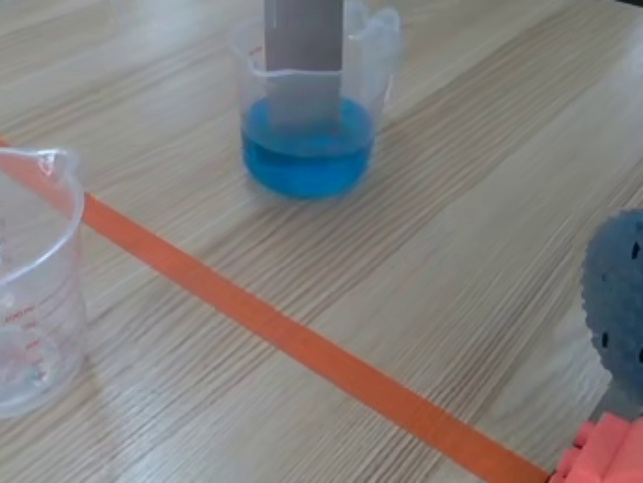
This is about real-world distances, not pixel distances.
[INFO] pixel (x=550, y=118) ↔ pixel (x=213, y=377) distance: 33.0 centimetres
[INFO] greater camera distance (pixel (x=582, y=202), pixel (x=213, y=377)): Pixel (x=582, y=202)
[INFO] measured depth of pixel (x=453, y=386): 32.9 centimetres
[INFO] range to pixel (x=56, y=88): 52.3 centimetres
